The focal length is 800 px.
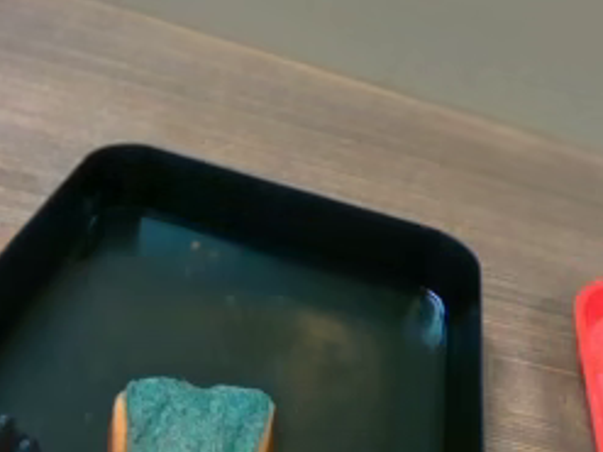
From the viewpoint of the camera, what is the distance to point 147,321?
346 mm

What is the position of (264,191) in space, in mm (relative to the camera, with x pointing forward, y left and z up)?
(381, 15, 16)

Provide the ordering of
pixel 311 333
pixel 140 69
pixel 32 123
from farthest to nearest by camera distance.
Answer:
pixel 140 69, pixel 32 123, pixel 311 333

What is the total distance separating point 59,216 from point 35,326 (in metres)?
0.047

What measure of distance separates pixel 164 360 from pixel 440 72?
358 millimetres

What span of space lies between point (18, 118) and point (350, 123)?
0.670 feet

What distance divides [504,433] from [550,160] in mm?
290

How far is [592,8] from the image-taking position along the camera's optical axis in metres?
0.551

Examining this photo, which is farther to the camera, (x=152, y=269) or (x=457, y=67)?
(x=457, y=67)

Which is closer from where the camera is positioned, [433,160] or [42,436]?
[42,436]

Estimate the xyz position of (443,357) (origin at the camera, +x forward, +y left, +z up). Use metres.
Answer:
(0.361, -0.066, -0.060)

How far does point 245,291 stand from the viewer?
37.3 cm

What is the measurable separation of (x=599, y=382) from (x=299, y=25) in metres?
0.355

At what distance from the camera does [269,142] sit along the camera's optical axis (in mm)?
499

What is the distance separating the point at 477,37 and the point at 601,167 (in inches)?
5.47

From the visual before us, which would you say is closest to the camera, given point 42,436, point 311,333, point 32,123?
point 42,436

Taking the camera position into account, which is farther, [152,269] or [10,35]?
[10,35]

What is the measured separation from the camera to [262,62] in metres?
0.596

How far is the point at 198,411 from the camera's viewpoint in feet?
0.906

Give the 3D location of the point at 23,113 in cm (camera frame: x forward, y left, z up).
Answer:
(46.6, 14.9, 6.3)

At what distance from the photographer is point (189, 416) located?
27.4cm

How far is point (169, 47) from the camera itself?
579mm

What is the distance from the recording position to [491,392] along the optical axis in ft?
1.170
